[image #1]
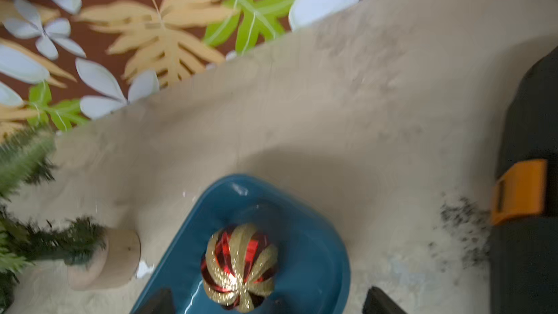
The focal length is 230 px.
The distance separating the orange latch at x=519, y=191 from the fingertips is 192 mm.
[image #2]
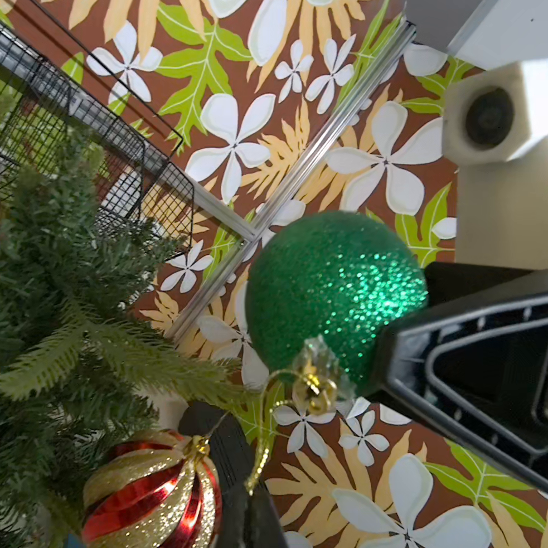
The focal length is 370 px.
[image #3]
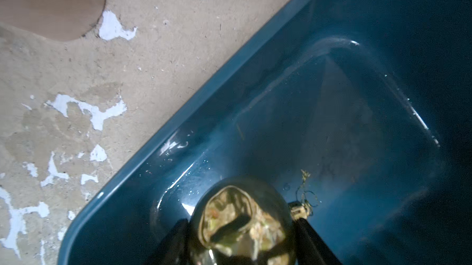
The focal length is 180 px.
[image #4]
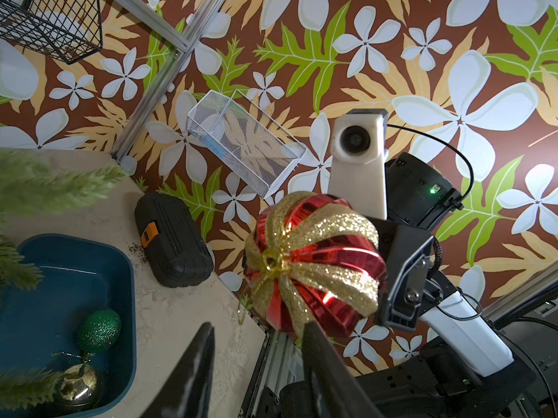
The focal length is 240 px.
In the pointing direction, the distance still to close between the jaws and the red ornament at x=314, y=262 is 21 mm.
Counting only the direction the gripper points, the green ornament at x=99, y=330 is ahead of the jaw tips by 177 mm.
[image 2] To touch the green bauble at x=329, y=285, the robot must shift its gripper 21 mm to the right, 47 mm up and 29 mm forward.
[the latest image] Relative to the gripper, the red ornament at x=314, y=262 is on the right.
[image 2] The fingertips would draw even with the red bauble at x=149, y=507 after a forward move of 60 mm.
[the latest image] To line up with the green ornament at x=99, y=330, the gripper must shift left.
